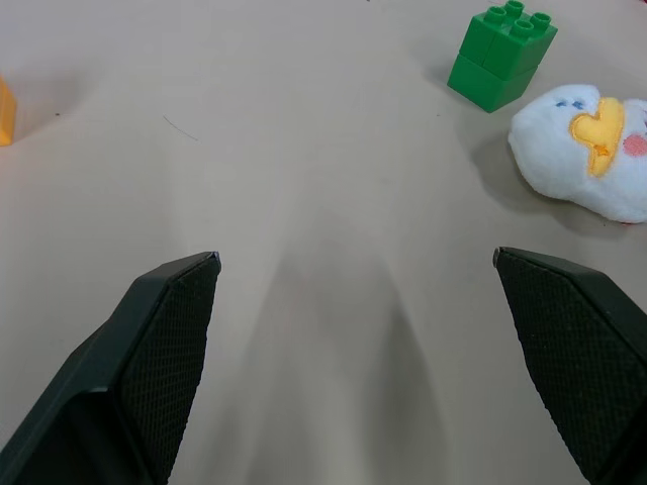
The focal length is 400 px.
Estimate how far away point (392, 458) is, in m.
0.11
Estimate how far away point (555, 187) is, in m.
0.17
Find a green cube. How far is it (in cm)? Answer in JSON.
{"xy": [503, 57], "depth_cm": 19.7}
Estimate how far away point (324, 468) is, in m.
0.11
